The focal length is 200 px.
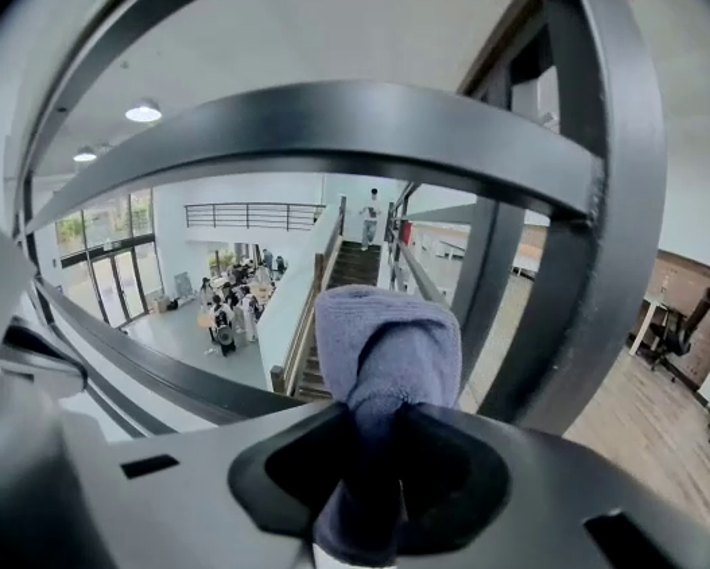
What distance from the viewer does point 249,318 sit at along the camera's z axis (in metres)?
5.07

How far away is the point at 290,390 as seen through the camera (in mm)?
3478

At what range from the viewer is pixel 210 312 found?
173.87 inches

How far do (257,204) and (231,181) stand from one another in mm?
1488

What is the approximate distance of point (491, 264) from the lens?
0.715 ft

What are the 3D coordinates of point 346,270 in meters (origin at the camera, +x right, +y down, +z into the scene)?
(-0.223, -0.390, 5.588)

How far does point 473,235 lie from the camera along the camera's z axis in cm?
23.9

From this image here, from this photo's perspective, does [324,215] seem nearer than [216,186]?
Yes

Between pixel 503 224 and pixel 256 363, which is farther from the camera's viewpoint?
pixel 256 363

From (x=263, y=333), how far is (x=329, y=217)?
3465 mm

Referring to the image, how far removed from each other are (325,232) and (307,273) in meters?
1.35

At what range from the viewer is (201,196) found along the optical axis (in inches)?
266.37

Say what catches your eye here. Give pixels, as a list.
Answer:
- bluish cloth (388, 351)

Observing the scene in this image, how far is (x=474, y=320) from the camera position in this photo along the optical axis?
240mm

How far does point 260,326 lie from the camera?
2576mm

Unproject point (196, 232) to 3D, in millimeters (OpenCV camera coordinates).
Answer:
(-6442, -2186, 7174)

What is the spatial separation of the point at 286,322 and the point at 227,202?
6.10 meters

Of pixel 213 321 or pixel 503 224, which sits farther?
pixel 213 321
